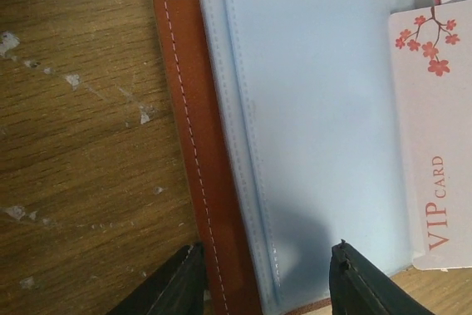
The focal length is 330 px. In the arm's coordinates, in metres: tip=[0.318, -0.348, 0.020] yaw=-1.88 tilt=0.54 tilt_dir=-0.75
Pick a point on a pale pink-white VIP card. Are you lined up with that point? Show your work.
Pale pink-white VIP card: at (459, 53)
Spot straight below the gripper: (267, 265)
Gap right in the image ≈ 0.062 m
Gap up in the image ≈ 0.065 m
Image right, in the arm's axes = (cos(yaw), sin(yaw)) = (cos(-1.88), sin(-1.88)) = (-0.304, -0.953)
Image up, in the arm's axes = (-sin(yaw), cos(yaw)) = (0.953, -0.304)
Move = gap right × image right + gap up × image up = 0.062 × (-0.304, -0.953) + 0.065 × (0.953, -0.304) = (0.043, -0.079) m
Target = tip + move = (0.318, -0.348) + (0.043, -0.079) = (0.361, -0.427) m
Length of the move = √(0.043² + (-0.079)²) = 0.090 m
Lined up (within 0.02 m)? 0.090 ≥ 0.02, so no
